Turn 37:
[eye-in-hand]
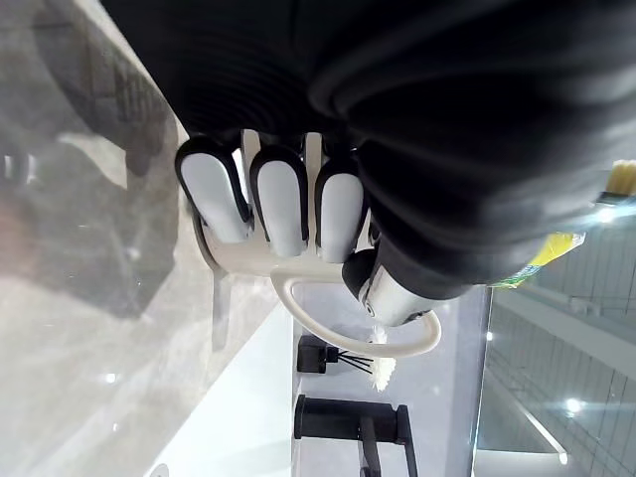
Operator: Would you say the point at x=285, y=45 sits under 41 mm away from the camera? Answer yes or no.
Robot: no
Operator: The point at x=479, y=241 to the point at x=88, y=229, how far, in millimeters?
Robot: From the point at x=479, y=241 to the point at x=88, y=229 it is 107 mm.
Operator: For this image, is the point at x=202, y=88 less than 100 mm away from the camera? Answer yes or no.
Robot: yes
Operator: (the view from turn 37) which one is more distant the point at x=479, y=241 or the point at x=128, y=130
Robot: In terms of distance to the camera, between the point at x=479, y=241 and the point at x=128, y=130 the larger belongs to the point at x=128, y=130.
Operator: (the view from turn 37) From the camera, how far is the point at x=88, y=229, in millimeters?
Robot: The point at x=88, y=229 is at a depth of 91 mm.
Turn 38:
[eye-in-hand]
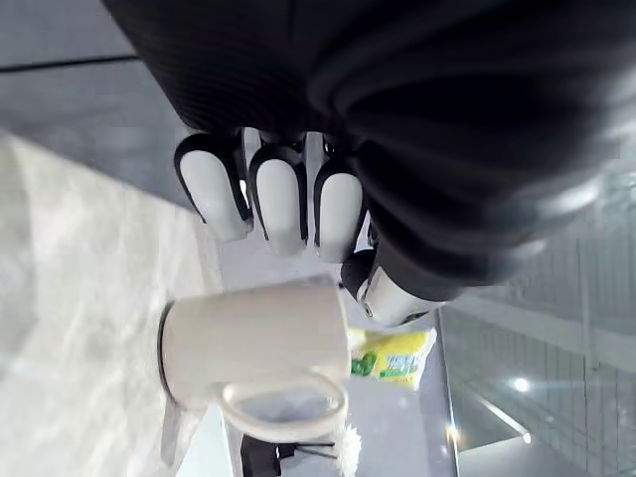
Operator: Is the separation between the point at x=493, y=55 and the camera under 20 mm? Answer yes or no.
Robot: no
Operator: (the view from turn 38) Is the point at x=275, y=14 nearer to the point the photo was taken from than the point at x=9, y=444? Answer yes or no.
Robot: yes
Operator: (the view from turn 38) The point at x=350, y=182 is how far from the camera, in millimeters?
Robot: The point at x=350, y=182 appears at a camera distance of 93 mm.
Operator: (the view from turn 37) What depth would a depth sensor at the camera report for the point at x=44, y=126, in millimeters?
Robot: The point at x=44, y=126 is at a depth of 75 mm.
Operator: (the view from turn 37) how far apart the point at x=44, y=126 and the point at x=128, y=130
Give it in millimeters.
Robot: The distance of the point at x=44, y=126 from the point at x=128, y=130 is about 28 mm.
